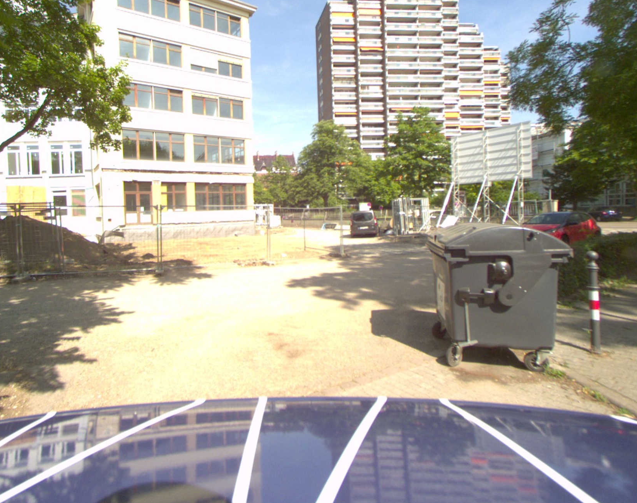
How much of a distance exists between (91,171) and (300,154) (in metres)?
24.2

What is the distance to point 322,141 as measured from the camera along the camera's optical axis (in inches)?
1598

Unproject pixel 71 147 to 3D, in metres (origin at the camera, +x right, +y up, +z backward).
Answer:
(-22.20, 9.20, -27.92)

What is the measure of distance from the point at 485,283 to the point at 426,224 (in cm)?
2532

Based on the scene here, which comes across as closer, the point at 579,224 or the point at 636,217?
the point at 579,224

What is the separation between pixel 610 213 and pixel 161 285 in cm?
4172

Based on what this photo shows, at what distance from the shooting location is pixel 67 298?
727 cm

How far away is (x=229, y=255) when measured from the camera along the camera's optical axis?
590 inches

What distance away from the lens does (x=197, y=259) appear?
13.5 m

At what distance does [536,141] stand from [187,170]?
52.0 metres

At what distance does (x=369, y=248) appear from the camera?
18.2m

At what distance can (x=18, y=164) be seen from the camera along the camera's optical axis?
88.8ft

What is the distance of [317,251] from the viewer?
57.1 feet

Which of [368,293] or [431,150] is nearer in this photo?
[368,293]

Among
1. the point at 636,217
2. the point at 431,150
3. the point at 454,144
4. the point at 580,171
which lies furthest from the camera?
the point at 580,171

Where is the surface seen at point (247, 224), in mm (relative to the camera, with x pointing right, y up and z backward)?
(-6839, 2570, -32430)

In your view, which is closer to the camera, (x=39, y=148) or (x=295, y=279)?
(x=295, y=279)

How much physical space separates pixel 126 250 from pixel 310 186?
26.8 meters

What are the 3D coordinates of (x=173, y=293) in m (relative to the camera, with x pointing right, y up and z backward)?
(-3.44, -1.00, -7.99)

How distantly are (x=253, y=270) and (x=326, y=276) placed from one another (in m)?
2.47

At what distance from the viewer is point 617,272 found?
8.09 metres

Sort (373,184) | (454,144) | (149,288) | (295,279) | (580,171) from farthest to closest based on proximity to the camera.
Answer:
(373,184)
(580,171)
(454,144)
(295,279)
(149,288)

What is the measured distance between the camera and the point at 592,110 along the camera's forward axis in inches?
299
